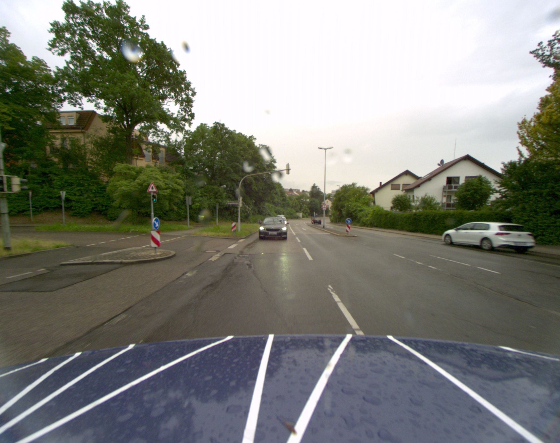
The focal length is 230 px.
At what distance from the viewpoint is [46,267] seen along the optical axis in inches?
275

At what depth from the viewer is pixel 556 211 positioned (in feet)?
44.0

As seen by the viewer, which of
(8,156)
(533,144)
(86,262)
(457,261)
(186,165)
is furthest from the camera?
(186,165)

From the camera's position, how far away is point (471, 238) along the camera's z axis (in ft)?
42.5

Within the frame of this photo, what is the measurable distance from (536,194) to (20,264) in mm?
24212

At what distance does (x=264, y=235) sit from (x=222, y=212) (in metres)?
24.0

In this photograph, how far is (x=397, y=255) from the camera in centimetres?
976

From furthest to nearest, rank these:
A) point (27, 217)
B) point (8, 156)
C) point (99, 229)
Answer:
point (8, 156), point (27, 217), point (99, 229)

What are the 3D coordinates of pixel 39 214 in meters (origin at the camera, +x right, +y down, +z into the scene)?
(-22.88, -0.68, 21.03)

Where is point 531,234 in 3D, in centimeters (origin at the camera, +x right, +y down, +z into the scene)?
(1082, 57, 1043)

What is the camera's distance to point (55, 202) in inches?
849

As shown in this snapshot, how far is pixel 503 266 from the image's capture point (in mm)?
8149

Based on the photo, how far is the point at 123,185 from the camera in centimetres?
1633

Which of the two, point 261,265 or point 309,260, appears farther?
point 309,260

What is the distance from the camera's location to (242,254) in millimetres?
9957

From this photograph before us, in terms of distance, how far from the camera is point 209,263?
8.12 meters

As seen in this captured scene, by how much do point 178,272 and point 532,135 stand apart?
67.4 feet

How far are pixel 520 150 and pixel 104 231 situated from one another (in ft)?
90.4

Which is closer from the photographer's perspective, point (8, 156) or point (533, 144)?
point (533, 144)

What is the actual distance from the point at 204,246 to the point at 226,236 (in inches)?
147

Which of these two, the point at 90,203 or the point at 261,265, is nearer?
the point at 261,265

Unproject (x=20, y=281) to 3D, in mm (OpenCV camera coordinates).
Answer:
(-6500, 1505, 5549)

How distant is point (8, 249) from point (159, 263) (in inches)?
232
